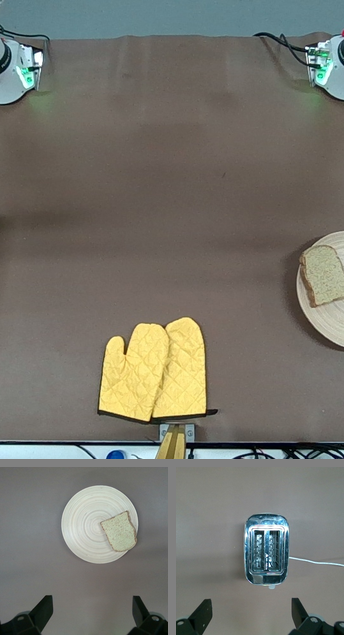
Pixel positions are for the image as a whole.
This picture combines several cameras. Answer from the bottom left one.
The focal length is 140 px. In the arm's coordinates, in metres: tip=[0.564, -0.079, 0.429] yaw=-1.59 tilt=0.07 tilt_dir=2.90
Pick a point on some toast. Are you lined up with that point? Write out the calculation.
Toast: at (119, 531)
Going straight down, the gripper lands at: (100, 551)
Offset right in the picture ~ 0.078 m
Offset up in the picture ~ 0.083 m
Picture right, in the arm's axes = (cos(yaw), sin(yaw)) = (cos(-1.59), sin(-1.59)) = (-0.019, -1.000)
Picture up, in the arm's axes = (-sin(yaw), cos(yaw)) = (1.000, -0.019)
Move = offset right * picture right + offset up * picture up = 0.078 * (-0.019, -1.000) + 0.083 * (1.000, -0.019) = (0.082, -0.080) m
New position = tip + move = (0.564, -0.079) + (0.082, -0.080) = (0.646, -0.159) m
Length of the move = sqrt(0.082**2 + (-0.080)**2) = 0.115 m
Lined up (within 0.02 m)? 0.115 >= 0.02, so no
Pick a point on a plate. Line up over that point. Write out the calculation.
Plate: at (84, 523)
Going straight down, the gripper lands at: (100, 551)
Offset right in the picture ~ -0.062 m
Offset up in the picture ~ 0.119 m
Picture right, in the arm's axes = (cos(yaw), sin(yaw)) = (cos(-1.59), sin(-1.59)) = (-0.019, -1.000)
Picture up, in the arm's axes = (-sin(yaw), cos(yaw)) = (1.000, -0.019)
Move = offset right * picture right + offset up * picture up = -0.062 * (-0.019, -1.000) + 0.119 * (1.000, -0.019) = (0.120, 0.060) m
New position = tip + move = (0.564, -0.079) + (0.120, 0.060) = (0.684, -0.019) m
Length of the move = sqrt(0.120**2 + 0.060**2) = 0.134 m
Lined up before moving (within 0.02 m)? 0.134 >= 0.02, so no
